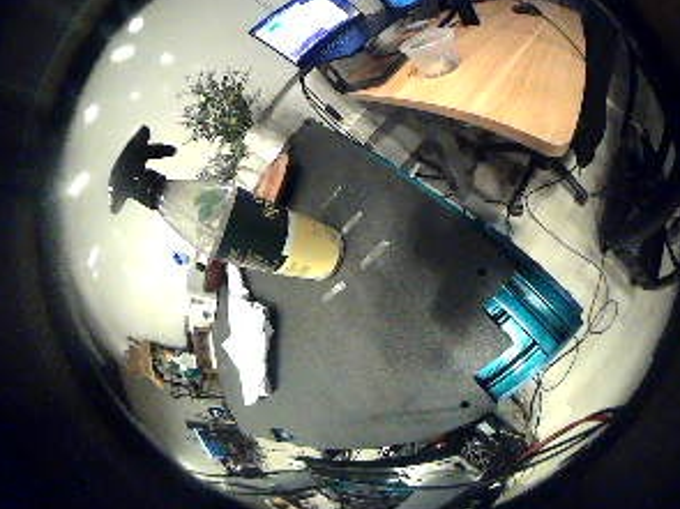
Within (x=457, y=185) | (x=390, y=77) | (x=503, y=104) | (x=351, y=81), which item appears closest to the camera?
(x=503, y=104)

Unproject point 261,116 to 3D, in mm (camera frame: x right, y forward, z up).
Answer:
(-348, 534, 528)

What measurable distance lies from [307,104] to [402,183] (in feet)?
2.209

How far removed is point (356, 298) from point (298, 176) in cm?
35.3

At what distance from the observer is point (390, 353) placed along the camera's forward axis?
0.169 metres

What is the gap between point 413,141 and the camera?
2.733 feet

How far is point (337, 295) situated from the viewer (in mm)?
237

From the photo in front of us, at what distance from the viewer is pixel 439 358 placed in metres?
0.134

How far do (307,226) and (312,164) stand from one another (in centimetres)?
25.7

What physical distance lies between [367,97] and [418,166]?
80.2 cm

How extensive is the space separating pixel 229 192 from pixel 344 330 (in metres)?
0.199

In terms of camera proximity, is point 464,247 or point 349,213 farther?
point 349,213

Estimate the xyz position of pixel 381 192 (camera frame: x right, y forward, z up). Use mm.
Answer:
(55, 217, 83)

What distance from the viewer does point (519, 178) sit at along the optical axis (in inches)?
21.10

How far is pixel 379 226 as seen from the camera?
0.210 meters

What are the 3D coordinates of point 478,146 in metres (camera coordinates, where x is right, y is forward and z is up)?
(0.839, 0.699, 0.634)

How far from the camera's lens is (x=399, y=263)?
18.1cm

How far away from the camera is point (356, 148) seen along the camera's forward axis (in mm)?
280

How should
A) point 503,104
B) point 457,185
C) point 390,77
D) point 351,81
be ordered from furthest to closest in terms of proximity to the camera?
1. point 457,185
2. point 351,81
3. point 390,77
4. point 503,104

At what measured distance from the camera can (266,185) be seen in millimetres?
482

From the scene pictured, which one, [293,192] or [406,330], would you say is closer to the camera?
[406,330]

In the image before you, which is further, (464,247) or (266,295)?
(266,295)

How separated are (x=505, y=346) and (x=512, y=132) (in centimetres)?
24.3
